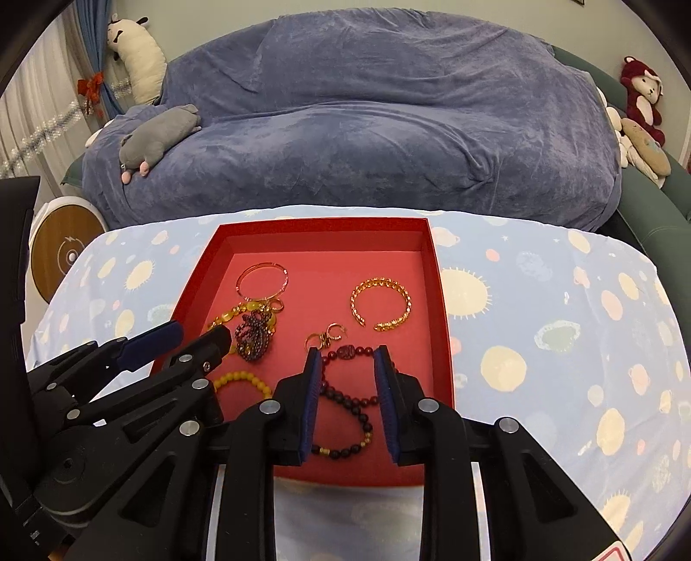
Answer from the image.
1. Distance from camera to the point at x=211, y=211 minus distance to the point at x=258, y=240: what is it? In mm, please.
509 mm
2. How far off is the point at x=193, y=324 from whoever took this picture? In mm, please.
245 mm
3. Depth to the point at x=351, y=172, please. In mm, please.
705 mm
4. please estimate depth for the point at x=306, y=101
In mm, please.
890 mm
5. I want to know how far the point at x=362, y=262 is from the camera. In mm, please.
297 mm
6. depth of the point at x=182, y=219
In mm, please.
406 mm
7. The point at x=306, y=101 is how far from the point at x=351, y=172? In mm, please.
513 mm
